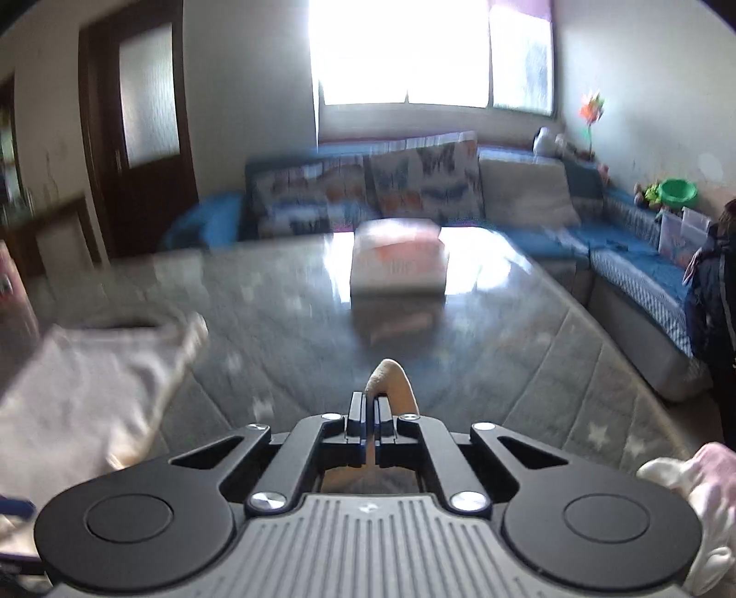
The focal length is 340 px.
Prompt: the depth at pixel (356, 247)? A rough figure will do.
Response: ~42cm

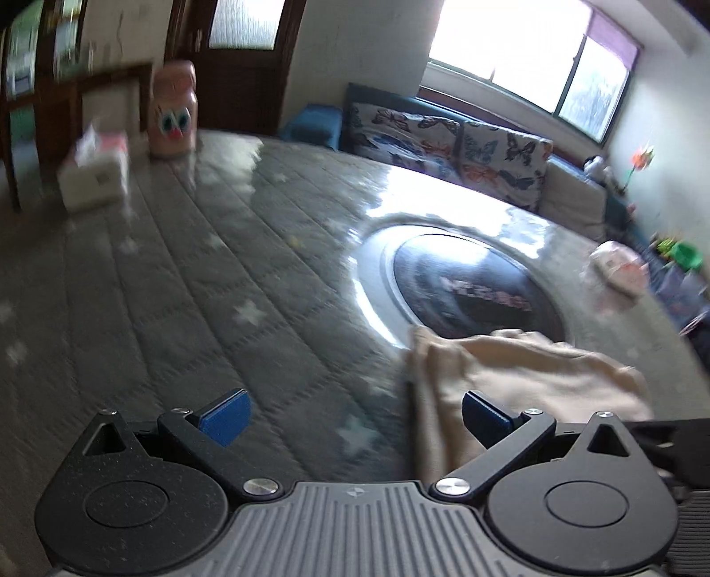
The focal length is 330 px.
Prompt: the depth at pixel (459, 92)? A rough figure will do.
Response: ~205cm

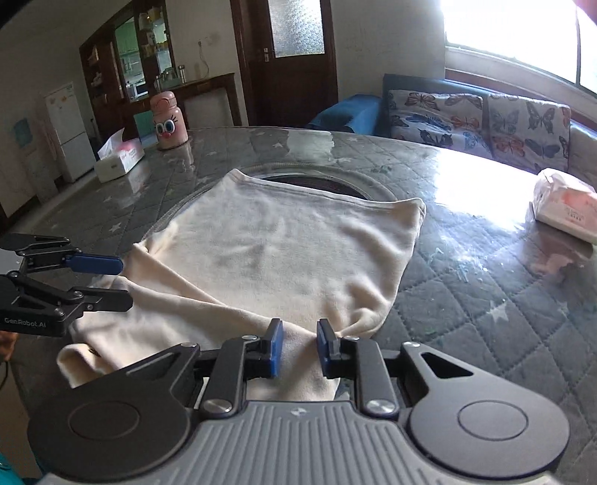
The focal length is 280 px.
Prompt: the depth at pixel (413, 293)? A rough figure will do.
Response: ~22cm

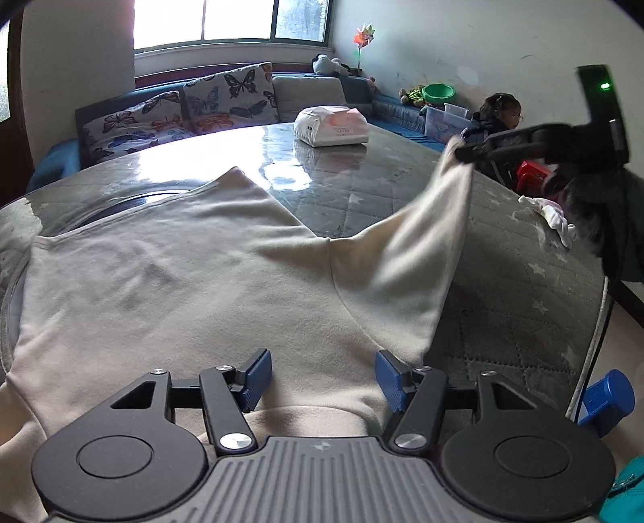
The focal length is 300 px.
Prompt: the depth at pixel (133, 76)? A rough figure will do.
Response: ~125cm

